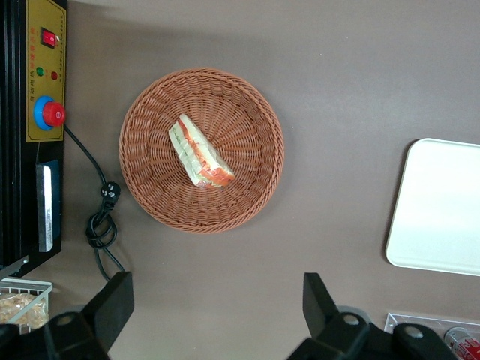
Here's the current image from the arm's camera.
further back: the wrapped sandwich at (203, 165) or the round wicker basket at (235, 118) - the round wicker basket
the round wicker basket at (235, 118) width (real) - 11.4 in
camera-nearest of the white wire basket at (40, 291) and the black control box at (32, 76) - the black control box
